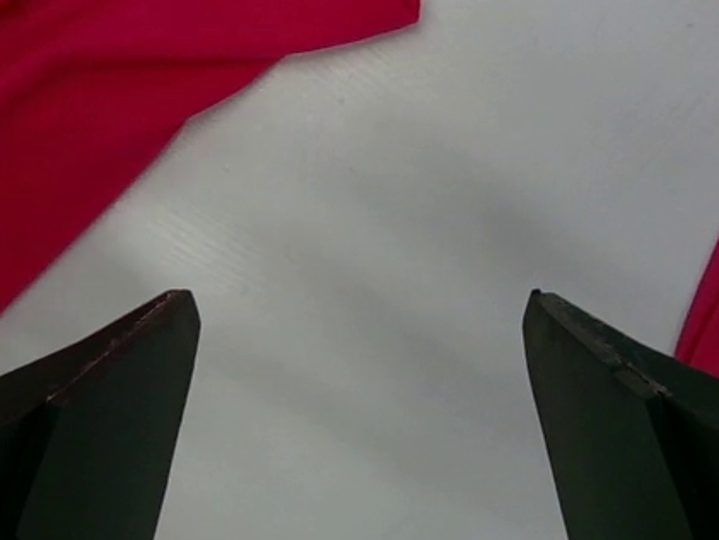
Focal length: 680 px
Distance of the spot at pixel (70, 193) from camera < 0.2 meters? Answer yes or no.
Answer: No.
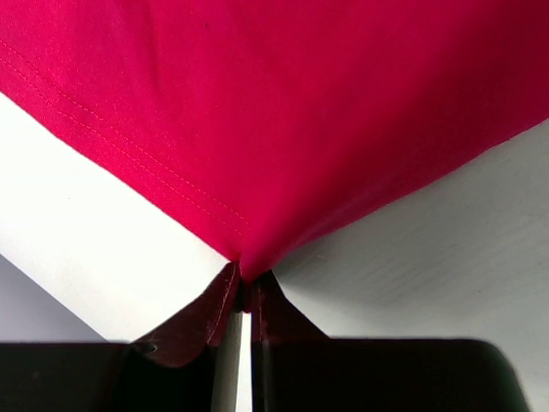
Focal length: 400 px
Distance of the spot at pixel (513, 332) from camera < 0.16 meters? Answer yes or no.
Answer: Yes.
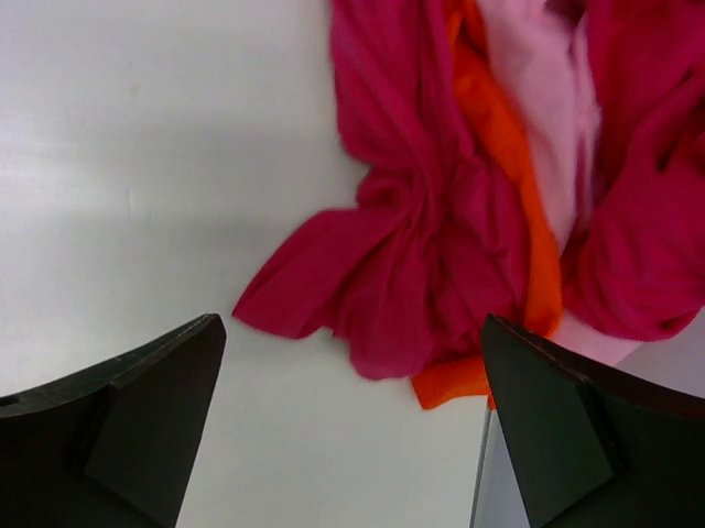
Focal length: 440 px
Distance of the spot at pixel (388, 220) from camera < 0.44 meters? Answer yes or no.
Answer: Yes.
